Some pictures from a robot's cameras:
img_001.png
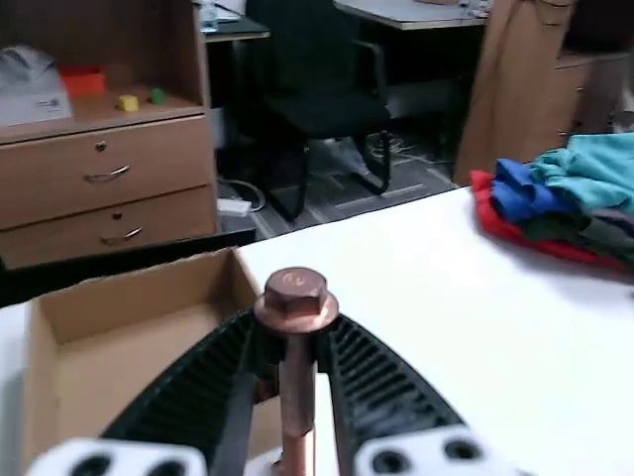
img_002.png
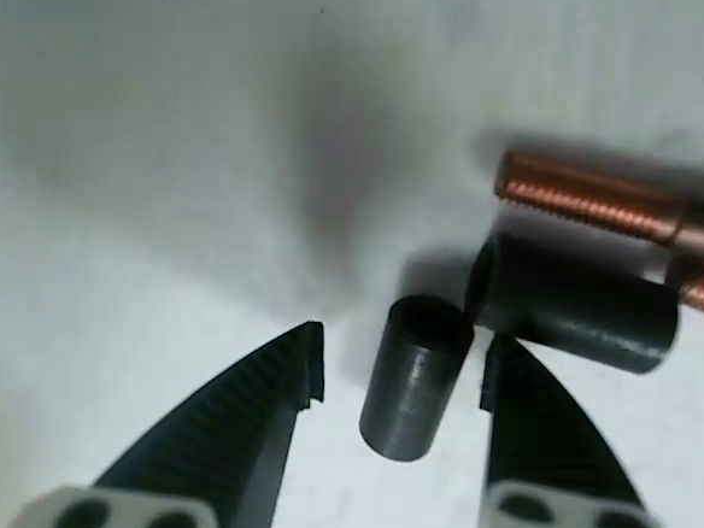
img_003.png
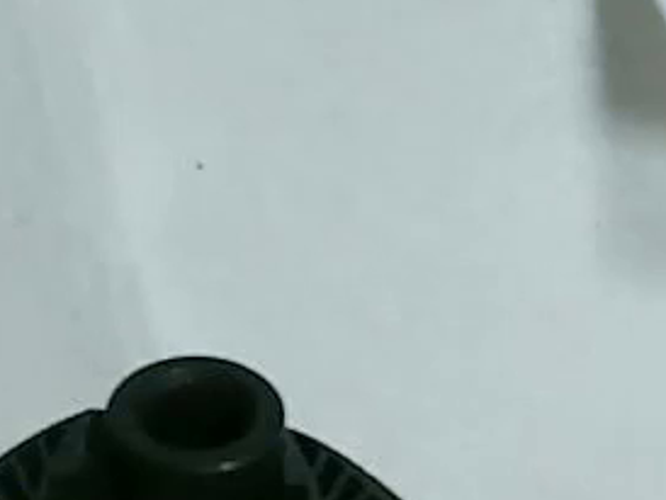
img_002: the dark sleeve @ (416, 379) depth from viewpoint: 10.8cm
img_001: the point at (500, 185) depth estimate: 53.7cm
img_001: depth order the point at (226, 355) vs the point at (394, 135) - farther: the point at (394, 135)
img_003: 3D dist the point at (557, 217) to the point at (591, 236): 0.9cm
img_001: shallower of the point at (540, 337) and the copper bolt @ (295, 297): the copper bolt @ (295, 297)
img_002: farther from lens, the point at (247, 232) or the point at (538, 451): the point at (247, 232)
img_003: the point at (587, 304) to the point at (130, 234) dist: 10.1cm
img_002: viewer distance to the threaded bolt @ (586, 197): 9.4cm
